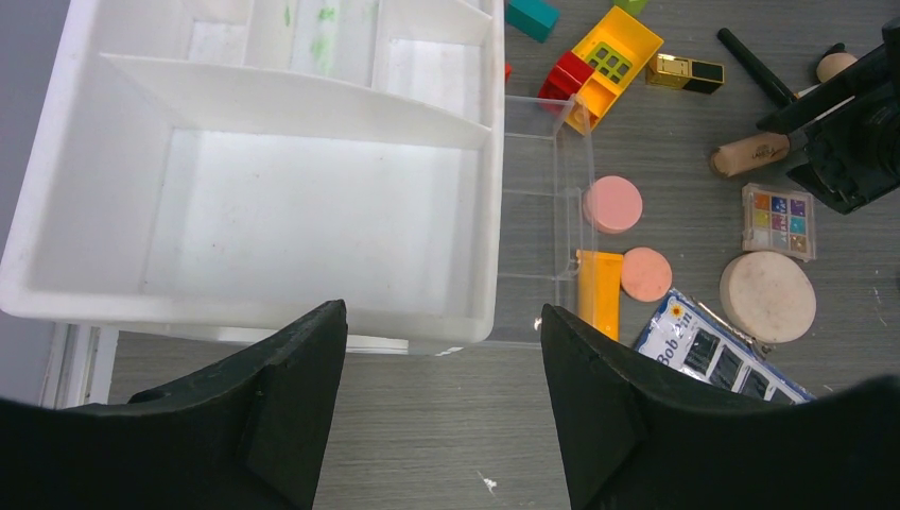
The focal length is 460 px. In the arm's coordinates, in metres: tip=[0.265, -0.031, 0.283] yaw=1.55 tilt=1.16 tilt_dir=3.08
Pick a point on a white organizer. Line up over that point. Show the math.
White organizer: at (266, 162)
Going straight down, the gripper lands at: (436, 325)
Offset right in the image ≈ -0.082 m
Offset up in the image ≈ 0.082 m
Image right, in the arm's axes = (cos(yaw), sin(yaw)) = (cos(1.55), sin(1.55)) = (0.021, 1.000)
Image up, in the arm's axes = (-sin(yaw), cos(yaw)) = (-1.000, 0.021)
Move = offset right * image right + offset up * image up = -0.082 * (0.021, 1.000) + 0.082 * (-1.000, 0.021) = (-0.084, -0.080) m
Target = tip + move = (0.265, -0.031) + (-0.084, -0.080) = (0.181, -0.111) m
Length of the move = sqrt((-0.084)^2 + (-0.080)^2) = 0.116 m
Lined up before the move (within 0.02 m)? 0.116 >= 0.02, so no
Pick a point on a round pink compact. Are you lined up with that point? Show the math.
Round pink compact: at (613, 204)
Going straight down, the gripper lands at: (436, 325)
Offset right in the image ≈ 0.182 m
Offset up in the image ≈ 0.147 m
Image right, in the arm's axes = (cos(yaw), sin(yaw)) = (cos(1.55), sin(1.55)) = (0.021, 1.000)
Image up, in the arm's axes = (-sin(yaw), cos(yaw)) = (-1.000, 0.021)
Move = offset right * image right + offset up * image up = 0.182 * (0.021, 1.000) + 0.147 * (-1.000, 0.021) = (-0.143, 0.185) m
Target = tip + move = (0.265, -0.031) + (-0.143, 0.185) = (0.122, 0.154) m
Length of the move = sqrt((-0.143)^2 + 0.185^2) = 0.234 m
Lined up (within 0.02 m)? 0.234 >= 0.02, so no
